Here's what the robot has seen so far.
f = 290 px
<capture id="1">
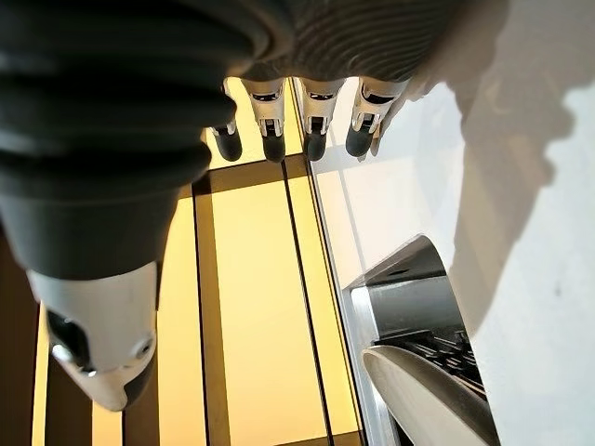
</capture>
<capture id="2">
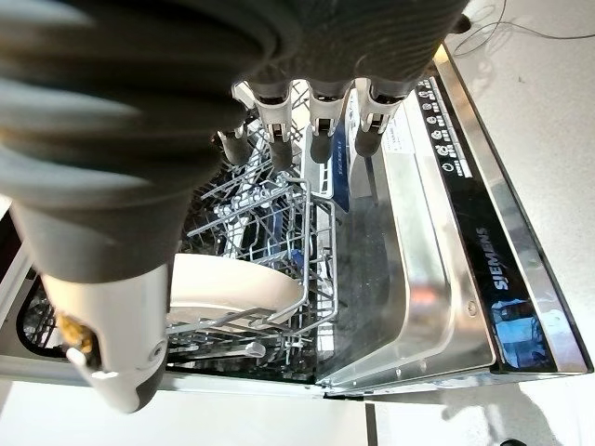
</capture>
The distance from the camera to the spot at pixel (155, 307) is 78 millimeters.
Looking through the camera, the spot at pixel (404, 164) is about 225 millimeters away.
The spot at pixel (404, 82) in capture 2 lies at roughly 95 millimeters from the camera.
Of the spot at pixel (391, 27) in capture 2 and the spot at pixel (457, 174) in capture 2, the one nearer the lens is the spot at pixel (391, 27) in capture 2.
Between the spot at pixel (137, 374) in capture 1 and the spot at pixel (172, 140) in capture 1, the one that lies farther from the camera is the spot at pixel (137, 374) in capture 1.
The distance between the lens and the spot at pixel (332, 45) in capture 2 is 70 millimeters.
